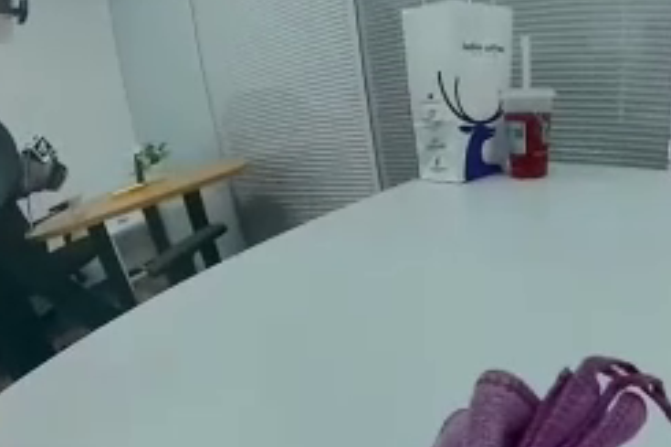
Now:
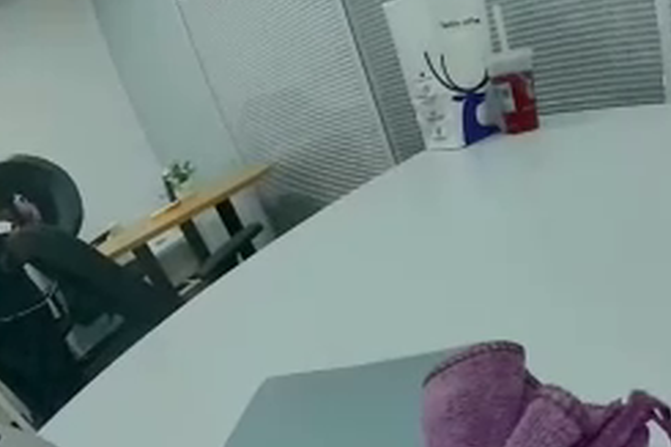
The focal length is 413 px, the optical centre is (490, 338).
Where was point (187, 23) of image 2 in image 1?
[193, 1]
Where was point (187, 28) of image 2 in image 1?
[192, 7]
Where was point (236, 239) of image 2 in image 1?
[199, 236]
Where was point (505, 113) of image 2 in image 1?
[512, 154]
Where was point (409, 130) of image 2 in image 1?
[402, 154]
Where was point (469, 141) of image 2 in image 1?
[469, 177]
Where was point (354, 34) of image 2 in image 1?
[360, 44]
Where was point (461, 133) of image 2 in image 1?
[462, 166]
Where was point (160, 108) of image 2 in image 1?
[148, 83]
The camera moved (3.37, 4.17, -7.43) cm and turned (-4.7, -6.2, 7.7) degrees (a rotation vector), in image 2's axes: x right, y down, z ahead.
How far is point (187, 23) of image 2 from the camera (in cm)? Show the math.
Match in image 1: (193, 1)
Lens distortion: too large to triangulate
Depth by eye ≈ 163.0 cm
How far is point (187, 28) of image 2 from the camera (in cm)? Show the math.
Match in image 1: (192, 7)
Lens distortion: too large to triangulate
Depth by eye ≈ 165.1 cm
